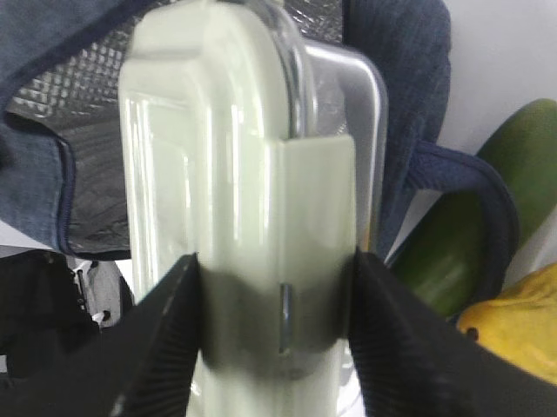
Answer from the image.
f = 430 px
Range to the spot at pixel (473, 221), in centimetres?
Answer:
21.1 cm.
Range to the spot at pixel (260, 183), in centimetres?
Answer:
9.0 cm.
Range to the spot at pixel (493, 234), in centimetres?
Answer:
20.4 cm.
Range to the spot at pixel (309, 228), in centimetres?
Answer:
9.4 cm.
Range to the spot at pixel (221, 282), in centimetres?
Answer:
10.1 cm.
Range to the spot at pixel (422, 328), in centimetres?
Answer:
8.0 cm.
